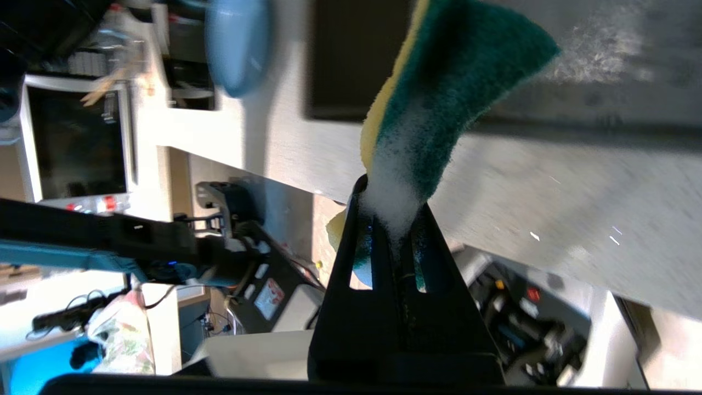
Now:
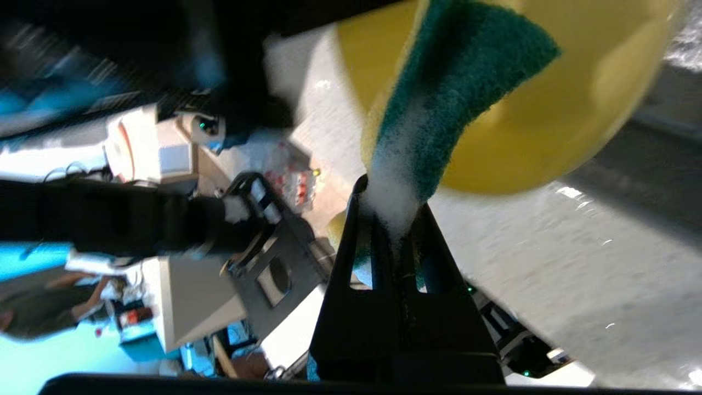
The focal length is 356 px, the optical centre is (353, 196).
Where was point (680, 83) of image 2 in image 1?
hidden
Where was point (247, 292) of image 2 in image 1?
[245, 316]
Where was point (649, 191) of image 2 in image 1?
hidden
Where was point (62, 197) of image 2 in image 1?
[113, 223]
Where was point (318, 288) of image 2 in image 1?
[299, 288]
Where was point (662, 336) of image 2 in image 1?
[462, 190]
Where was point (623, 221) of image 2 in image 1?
hidden
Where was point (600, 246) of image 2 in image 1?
hidden
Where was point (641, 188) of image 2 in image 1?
hidden
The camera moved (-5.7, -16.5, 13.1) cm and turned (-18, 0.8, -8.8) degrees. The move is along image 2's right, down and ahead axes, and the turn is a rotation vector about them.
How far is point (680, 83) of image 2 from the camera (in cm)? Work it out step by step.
In image 1: hidden, so can't triangulate
Depth ≈ 30.2 cm
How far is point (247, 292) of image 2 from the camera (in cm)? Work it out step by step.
In image 1: (245, 316)
Lens distortion: small
With the camera's turn undone = (245, 316) rotated by (18, -0.8, 8.8) degrees = (237, 183)
Shift in y = 183 − 292 = -109 px
Pixels from centre = 183 − 196 = -13 px
Depth = (focal length × move down − pixels from centre × move ahead) / shift = (356 × (-16.5) − (-13) × 13.1) / (-109) = (-5874 − (-170.3)) / (-109) = -5703.7 / (-109) = 52.3 cm
